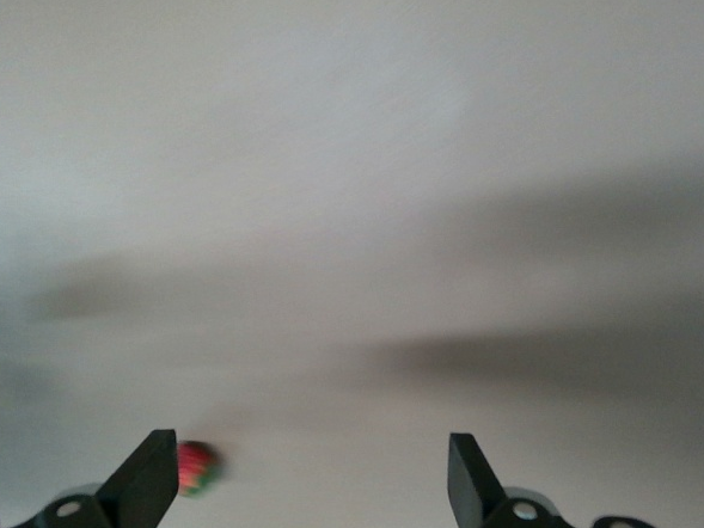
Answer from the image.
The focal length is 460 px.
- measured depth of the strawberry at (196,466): 32 cm
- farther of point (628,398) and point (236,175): point (236,175)
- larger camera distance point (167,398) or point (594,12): point (167,398)
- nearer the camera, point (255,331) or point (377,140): point (377,140)
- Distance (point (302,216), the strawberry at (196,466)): 20 cm
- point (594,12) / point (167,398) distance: 33 cm
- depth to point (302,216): 26 cm
